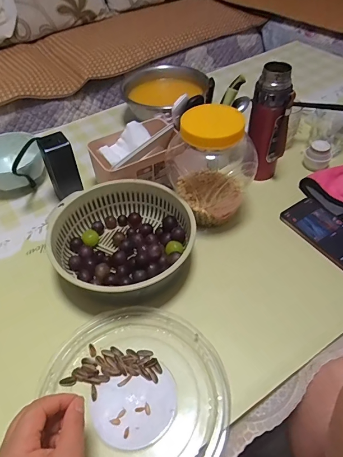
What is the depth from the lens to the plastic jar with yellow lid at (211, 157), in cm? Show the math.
Opposite edges: (210, 104), (210, 227)
Actual size across the line of sight ≈ 20.5 cm
Size in pixels = 227 - 104 = 123 px
Focal length ≈ 340 px
Distance = focal length * actual size / size in pixels = 340 * 20.5 / 123 = 56.7 cm
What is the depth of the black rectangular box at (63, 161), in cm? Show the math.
Opposite edges: (49, 134), (71, 193)
Actual size across the line of sight ≈ 11.8 cm
Size in pixels = sqrt((71 - 49)^2 + (193 - 134)^2) = 63 px
Distance = focal length * actual size / size in pixels = 340 * 11.8 / 63 = 63.7 cm
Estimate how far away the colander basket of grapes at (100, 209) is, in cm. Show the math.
Opposite edges: (46, 238), (195, 238)
Actual size across the line of sight ≈ 24.7 cm
Size in pixels = 195 - 46 = 149 px
Distance = focal length * actual size / size in pixels = 340 * 24.7 / 149 = 56.4 cm
